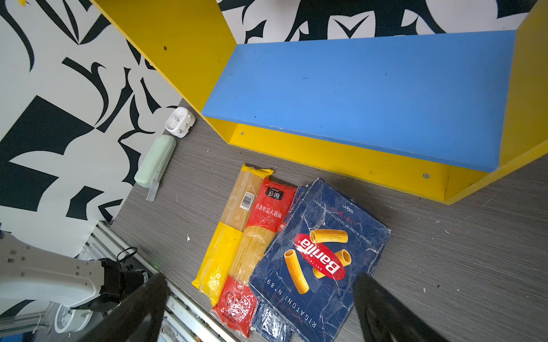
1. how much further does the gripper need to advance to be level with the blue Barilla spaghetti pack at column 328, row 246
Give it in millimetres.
For the fingertips to be even with the blue Barilla spaghetti pack at column 328, row 246, the arm must advance 160 mm.
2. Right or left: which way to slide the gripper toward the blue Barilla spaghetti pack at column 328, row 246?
From the hand's current position, the blue Barilla spaghetti pack at column 328, row 246 is to the right.
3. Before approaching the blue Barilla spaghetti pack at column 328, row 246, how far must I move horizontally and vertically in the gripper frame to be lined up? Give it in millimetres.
The alignment correction needed for the blue Barilla spaghetti pack at column 328, row 246 in the tool frame is 108 mm right and 148 mm down.
